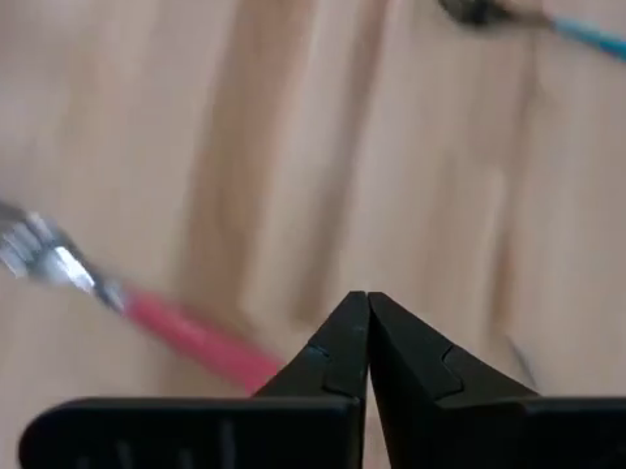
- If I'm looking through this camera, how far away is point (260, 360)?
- It's 21.4 centimeters away.
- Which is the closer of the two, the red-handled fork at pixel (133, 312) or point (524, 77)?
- Should be the red-handled fork at pixel (133, 312).
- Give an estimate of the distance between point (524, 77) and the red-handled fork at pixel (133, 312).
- That's roughly 26.1 centimeters.
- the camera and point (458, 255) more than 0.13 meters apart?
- yes
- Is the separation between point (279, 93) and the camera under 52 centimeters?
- yes
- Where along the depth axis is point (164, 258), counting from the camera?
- Estimated at 22.2 centimeters.
